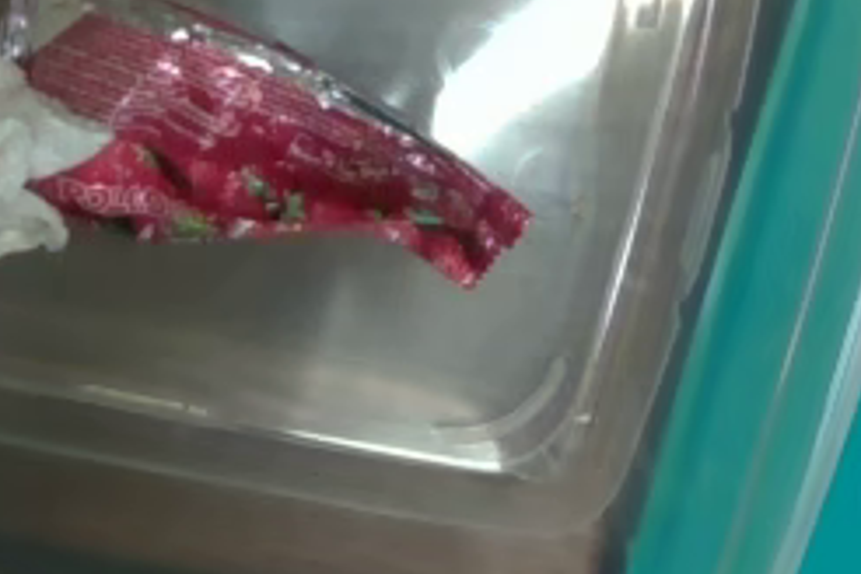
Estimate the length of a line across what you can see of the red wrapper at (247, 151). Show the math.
Physical span ≈ 4.8 cm
Edge pixels: (197, 235), (303, 58)
Apparent span = √((303 − 197)² + (235 − 58)²) = 206 px
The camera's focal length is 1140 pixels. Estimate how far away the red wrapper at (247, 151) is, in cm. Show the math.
Distance = focal length × physical span ÷ apparent span = 1140 × 4.8 ÷ 206 = 26.6 cm
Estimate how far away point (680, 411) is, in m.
0.310
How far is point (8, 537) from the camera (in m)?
0.299
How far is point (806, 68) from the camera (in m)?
0.293
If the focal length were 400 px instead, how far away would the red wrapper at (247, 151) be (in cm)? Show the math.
Distance = focal length × physical span ÷ apparent span = 400 × 4.8 ÷ 206 = 9.3 cm
